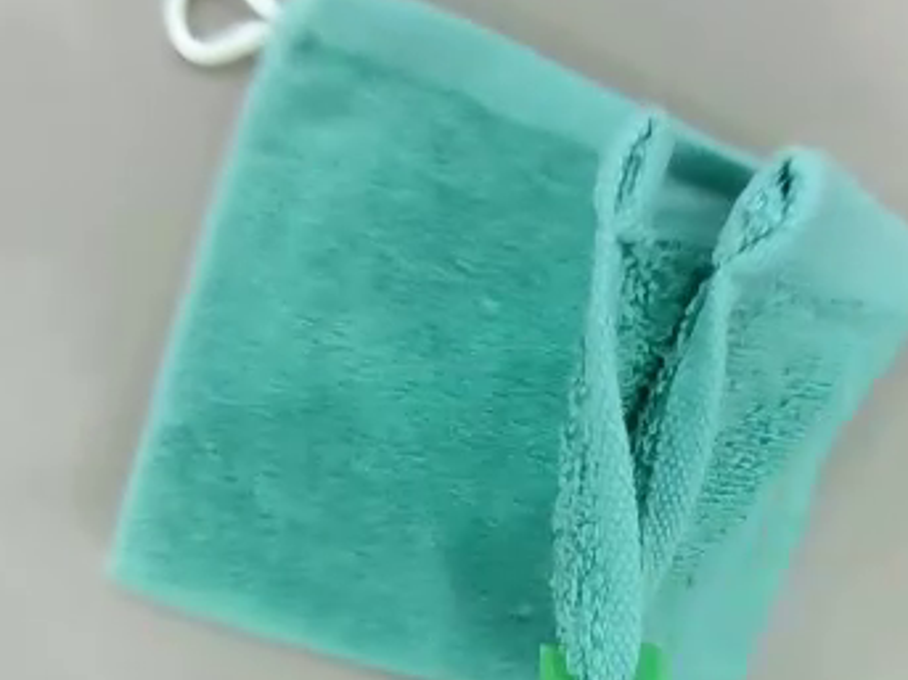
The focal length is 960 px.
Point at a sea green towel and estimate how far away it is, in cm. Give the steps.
Position in the image: (520, 355)
Opposite edges: (198, 264), (807, 501)
Size in the image = sqrt((807 - 198)^2 + (501 - 264)^2) = 653 px
Real size ≈ 18.5 cm
Depth = focal length * real size / size in the image = 960 * 18.5 / 653 = 27.2 cm
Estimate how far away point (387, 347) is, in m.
0.248
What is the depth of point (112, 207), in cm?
22.8
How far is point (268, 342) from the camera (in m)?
0.240
